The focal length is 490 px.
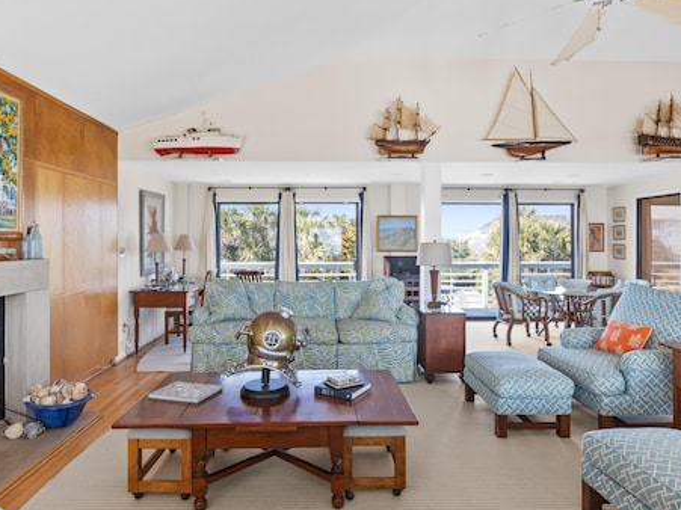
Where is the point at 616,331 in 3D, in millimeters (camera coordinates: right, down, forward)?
(2107, 579, 3837)

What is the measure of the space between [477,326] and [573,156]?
3138 mm

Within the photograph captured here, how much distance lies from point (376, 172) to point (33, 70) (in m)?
4.10

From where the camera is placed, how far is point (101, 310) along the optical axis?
473 centimetres

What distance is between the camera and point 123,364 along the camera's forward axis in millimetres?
5073

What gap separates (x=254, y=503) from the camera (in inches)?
97.2

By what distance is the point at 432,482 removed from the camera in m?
2.71

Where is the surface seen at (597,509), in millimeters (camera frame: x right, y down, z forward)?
(1188, 1178, 2350)

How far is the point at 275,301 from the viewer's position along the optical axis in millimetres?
4939

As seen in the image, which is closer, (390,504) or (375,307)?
(390,504)

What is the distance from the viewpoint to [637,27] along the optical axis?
4.78 metres

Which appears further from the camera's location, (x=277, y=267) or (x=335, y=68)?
(x=277, y=267)

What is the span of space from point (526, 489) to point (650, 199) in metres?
6.33

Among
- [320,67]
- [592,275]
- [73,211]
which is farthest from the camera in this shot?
[592,275]

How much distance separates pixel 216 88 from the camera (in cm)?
475

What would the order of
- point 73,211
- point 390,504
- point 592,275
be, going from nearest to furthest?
point 390,504 → point 73,211 → point 592,275

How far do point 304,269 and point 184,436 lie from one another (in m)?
6.06

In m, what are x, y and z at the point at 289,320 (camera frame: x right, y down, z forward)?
(-0.28, 0.35, 2.66)

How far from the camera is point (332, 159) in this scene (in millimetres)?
5364

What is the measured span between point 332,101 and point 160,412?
12.4ft

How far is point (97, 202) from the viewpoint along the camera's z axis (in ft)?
15.1

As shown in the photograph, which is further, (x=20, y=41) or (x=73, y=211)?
(x=73, y=211)

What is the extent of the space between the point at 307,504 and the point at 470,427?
1501 mm
